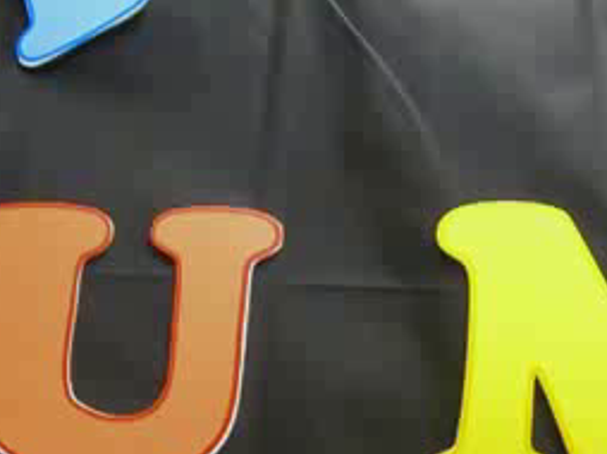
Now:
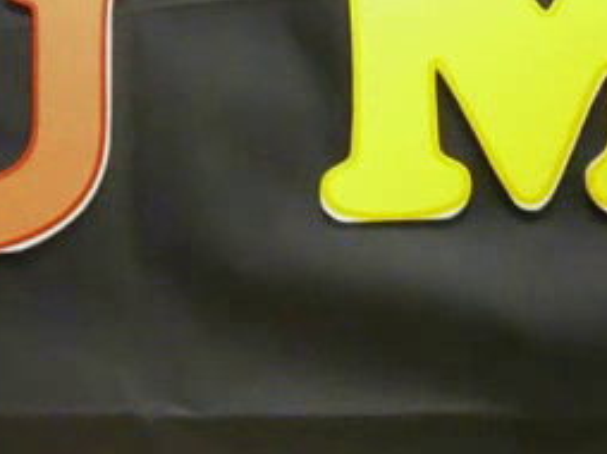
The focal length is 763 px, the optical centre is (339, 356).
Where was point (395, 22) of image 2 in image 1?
[506, 331]
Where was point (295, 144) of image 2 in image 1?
[405, 426]
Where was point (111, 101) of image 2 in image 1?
[243, 366]
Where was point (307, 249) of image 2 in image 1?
out of view
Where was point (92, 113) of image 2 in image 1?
[224, 375]
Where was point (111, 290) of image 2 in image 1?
out of view
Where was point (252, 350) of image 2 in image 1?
out of view
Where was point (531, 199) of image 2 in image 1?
out of view
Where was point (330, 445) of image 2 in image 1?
out of view
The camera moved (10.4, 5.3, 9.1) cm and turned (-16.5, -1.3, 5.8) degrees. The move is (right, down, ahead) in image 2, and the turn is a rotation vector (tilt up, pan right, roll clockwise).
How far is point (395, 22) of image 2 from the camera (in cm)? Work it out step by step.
Same point in image 1: (506, 331)
Lens distortion: too large to triangulate
Depth by eye ≈ 52.9 cm
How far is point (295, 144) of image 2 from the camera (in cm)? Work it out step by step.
Same point in image 1: (405, 426)
Lens distortion: too large to triangulate
Depth by eye ≈ 56.0 cm
